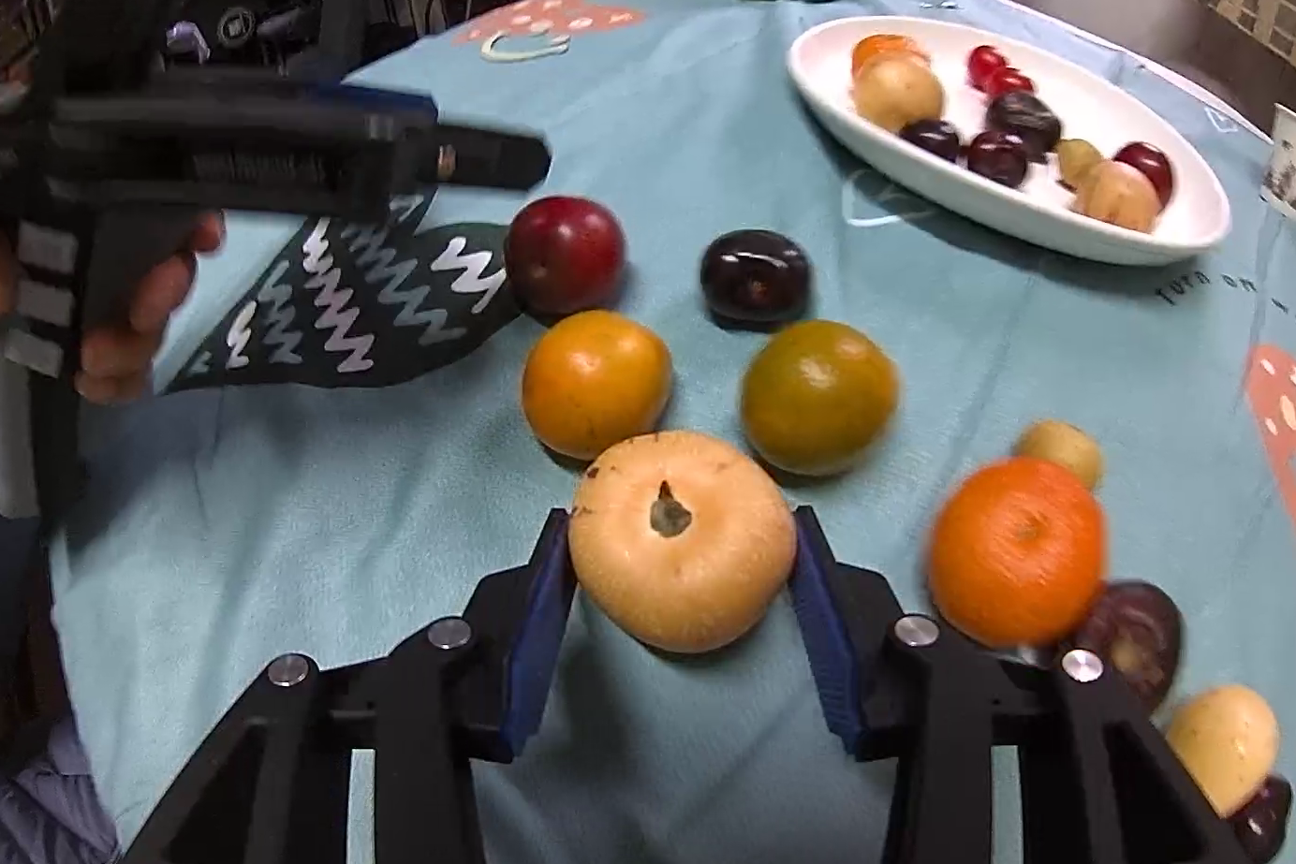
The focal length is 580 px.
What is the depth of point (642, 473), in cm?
11.1
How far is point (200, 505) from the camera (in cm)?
13.4
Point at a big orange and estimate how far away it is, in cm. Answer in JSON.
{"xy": [1018, 541], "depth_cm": 10.4}
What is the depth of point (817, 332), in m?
0.136
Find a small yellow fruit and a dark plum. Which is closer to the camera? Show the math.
Small yellow fruit: at (1059, 444), depth ~ 12.8 cm
Dark plum: at (758, 274), depth ~ 16.9 cm
Compare the depths: 12.8 < 16.9
Closer to the camera: small yellow fruit
